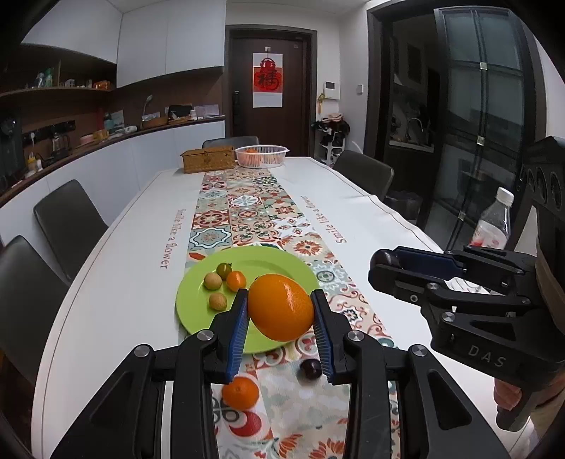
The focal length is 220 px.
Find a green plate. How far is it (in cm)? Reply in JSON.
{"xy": [268, 260], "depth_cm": 38.0}
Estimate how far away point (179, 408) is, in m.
0.04
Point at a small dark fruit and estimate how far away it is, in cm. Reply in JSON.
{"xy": [310, 369], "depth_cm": 20.8}
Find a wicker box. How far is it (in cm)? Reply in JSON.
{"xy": [208, 160], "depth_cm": 92.1}
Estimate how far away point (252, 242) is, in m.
0.45
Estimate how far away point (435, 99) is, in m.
1.88
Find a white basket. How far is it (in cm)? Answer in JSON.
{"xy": [261, 155], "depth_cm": 91.8}
